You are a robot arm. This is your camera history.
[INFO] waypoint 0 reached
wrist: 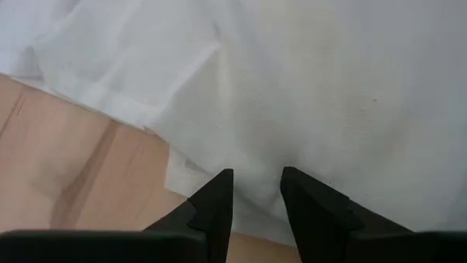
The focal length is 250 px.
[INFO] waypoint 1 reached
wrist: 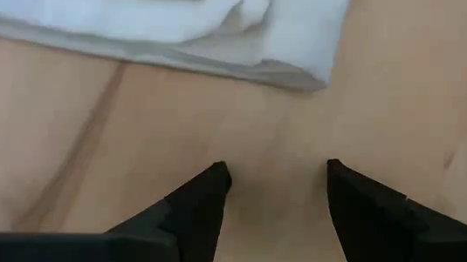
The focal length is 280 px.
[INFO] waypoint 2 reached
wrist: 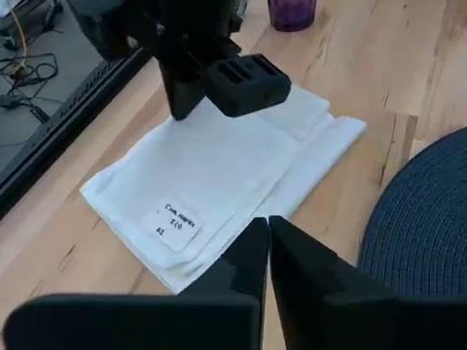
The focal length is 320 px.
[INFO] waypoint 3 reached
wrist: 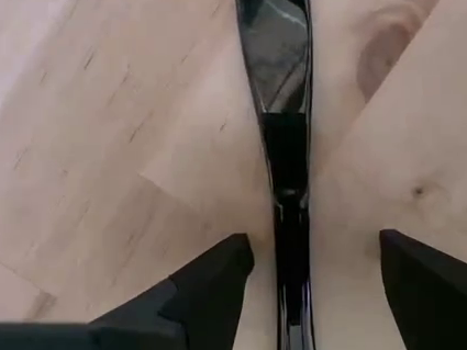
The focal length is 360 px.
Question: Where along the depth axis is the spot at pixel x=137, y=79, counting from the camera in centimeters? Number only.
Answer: 10.8

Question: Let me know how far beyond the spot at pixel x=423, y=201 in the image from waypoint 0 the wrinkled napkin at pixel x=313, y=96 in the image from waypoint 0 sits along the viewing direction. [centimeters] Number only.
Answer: 2.3

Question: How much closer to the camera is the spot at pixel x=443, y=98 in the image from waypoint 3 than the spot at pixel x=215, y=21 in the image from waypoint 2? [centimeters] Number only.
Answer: 11.8

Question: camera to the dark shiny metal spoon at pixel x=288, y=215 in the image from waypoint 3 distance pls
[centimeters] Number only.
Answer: 10.5

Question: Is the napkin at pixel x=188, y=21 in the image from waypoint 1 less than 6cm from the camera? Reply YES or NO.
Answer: NO

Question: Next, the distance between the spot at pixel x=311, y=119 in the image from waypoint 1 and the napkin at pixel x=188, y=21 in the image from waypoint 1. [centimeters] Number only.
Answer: 5.5

